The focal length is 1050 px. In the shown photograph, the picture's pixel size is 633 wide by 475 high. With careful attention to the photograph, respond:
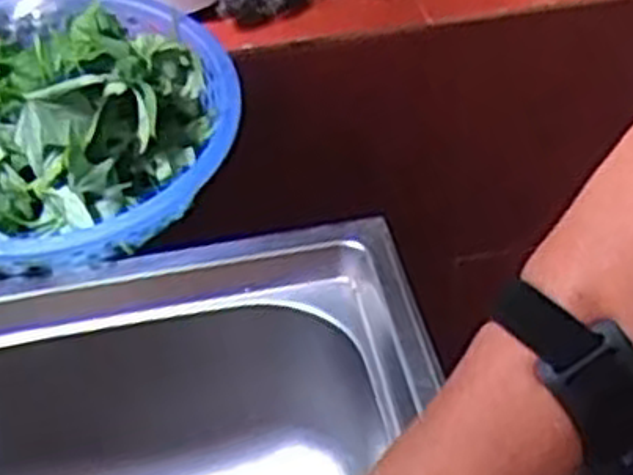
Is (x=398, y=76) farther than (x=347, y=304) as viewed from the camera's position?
Yes

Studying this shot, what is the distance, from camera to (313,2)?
1.002m

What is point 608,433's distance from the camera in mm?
405

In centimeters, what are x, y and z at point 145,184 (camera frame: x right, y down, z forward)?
(-13.1, -4.0, 79.6)

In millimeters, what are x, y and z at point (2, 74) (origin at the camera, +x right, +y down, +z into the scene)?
(-236, -122, 777)

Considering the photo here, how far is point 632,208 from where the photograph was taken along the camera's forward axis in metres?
0.411

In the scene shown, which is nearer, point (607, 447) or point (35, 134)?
point (607, 447)

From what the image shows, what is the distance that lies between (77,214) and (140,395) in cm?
13.7

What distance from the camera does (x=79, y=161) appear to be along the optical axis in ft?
2.415

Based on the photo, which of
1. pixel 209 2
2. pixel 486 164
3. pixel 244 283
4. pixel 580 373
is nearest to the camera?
pixel 580 373

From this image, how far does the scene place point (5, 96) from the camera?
76.1 centimetres

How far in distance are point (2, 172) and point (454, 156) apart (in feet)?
1.793

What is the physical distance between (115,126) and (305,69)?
254mm

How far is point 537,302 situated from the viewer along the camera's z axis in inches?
16.46

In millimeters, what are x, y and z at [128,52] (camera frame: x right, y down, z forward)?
(-146, -143, 804)

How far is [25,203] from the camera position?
76.1 centimetres

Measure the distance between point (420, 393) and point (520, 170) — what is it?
0.596m

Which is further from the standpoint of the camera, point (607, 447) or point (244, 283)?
point (244, 283)

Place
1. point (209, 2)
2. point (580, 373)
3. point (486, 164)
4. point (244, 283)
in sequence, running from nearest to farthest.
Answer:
point (580, 373)
point (244, 283)
point (209, 2)
point (486, 164)

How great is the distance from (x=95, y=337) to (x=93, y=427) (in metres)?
0.073

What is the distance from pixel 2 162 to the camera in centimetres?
76.4

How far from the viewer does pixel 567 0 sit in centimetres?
99.8

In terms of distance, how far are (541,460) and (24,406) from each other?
441mm
